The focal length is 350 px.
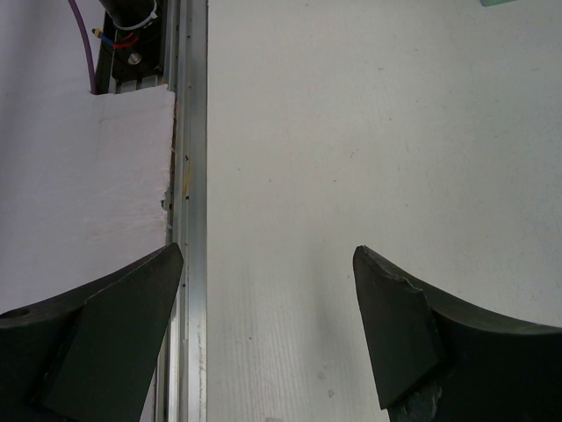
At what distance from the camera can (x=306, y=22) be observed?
42.5cm

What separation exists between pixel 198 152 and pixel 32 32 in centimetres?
39.5

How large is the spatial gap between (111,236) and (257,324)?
18.8cm

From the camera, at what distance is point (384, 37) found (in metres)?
0.393

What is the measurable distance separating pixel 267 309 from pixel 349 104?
0.755ft

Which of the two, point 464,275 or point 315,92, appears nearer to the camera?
point 464,275

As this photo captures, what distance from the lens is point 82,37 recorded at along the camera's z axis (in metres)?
0.478

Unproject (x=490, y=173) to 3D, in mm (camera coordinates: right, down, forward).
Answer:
(193, -39, 315)

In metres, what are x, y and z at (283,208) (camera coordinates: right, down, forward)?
(0.002, -0.007, 0.342)

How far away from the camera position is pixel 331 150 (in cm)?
35.4

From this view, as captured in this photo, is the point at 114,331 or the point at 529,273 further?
the point at 529,273

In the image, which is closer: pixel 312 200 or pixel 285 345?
pixel 285 345

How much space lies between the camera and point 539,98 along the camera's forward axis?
33.1 cm

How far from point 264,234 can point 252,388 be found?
13.6 centimetres

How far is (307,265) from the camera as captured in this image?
1.040ft

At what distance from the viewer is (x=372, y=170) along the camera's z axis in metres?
0.338

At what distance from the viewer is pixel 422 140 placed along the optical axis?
33.9 centimetres

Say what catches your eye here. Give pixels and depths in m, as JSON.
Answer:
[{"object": "rail", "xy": [191, 132], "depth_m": 0.408}]
